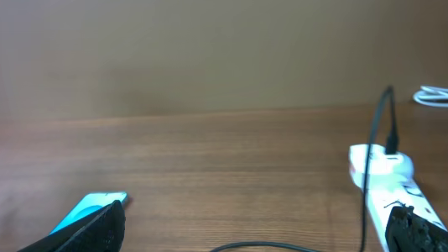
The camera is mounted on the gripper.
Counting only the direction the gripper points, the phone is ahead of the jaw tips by 23 centimeters.
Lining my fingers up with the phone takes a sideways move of 23 centimeters left.
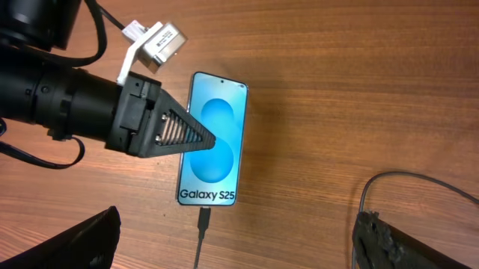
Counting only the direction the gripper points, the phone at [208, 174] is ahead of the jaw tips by 15 centimeters.
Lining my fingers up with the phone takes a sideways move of 3 centimeters left.
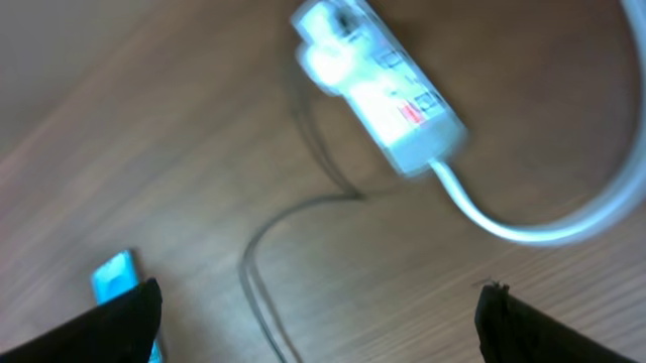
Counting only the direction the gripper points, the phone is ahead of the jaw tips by 24 centimeters.
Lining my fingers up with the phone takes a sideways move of 25 centimeters left.
